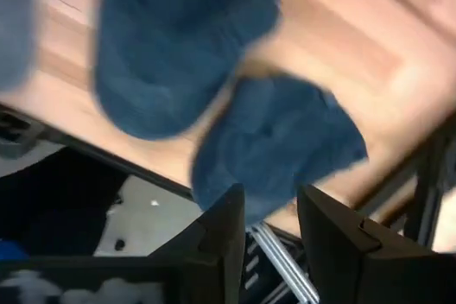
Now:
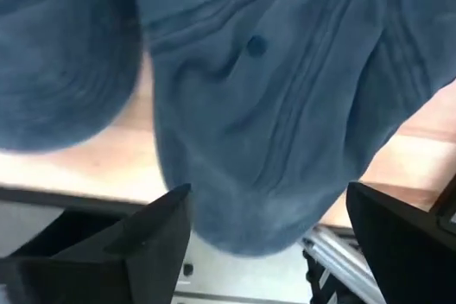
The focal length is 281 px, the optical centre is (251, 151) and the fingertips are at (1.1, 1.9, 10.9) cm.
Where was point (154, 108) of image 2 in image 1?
[203, 134]
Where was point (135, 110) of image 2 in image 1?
[191, 131]
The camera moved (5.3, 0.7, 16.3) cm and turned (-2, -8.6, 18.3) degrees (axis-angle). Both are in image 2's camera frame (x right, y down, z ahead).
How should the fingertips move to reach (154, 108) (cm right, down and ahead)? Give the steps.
In image 1: (203, 134)
Lens distortion: small
Corrected for the turn = (203, 134) rotated by (2, 8.6, -18.3) degrees = (240, 134)
Shift in x = 240 - 154 = 86 px
Pixels from centre = 240 - 251 = -11 px
Depth = (focal length * move right - pixels from centre * move ahead) / shift = (281 * 5.3 - (-11) * 16.3) / 86 = (1489.3 - (-179.3)) / 86 = 1668.6 / 86 = 19.4 cm
Right of the camera = (x - centre x) * depth / focal length = (154 - 251) * 19.4 / 281 = -6.7 cm
Down from the camera = (y - centre y) * depth / focal length = (108 - 151) * 19.4 / 281 = -3.0 cm
From the fingertips = (right, down, depth) - fingertips = (-6.7, -3.0, 19.4) - (1.1, 1.9, 10.9) = (-7.8, -4.9, 8.5) cm
Is that point where the fingertips would close? no
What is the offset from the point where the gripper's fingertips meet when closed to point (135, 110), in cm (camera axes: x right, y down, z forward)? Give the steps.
In image 1: (191, 131)
Lens distortion: small
Corrected for the turn = (191, 131) rotated by (2, 8.6, -18.3) degrees = (229, 135)
Shift in x = 229 - 135 = 94 px
Pixels from centre = 229 - 251 = -22 px
Depth = (focal length * move right - pixels from centre * move ahead) / shift = (281 * 5.3 - (-22) * 16.3) / 94 = (1489.3 - (-358.6)) / 94 = 1847.9 / 94 = 19.7 cm
Right of the camera = (x - centre x) * depth / focal length = (135 - 251) * 19.7 / 281 = -8.1 cm
Down from the camera = (y - centre y) * depth / focal length = (110 - 151) * 19.7 / 281 = -2.9 cm
From the fingertips = (right, down, depth) - fingertips = (-8.1, -2.9, 19.7) - (1.1, 1.9, 10.9) = (-9.2, -4.8, 8.8) cm
Is that point where the fingertips would close? no
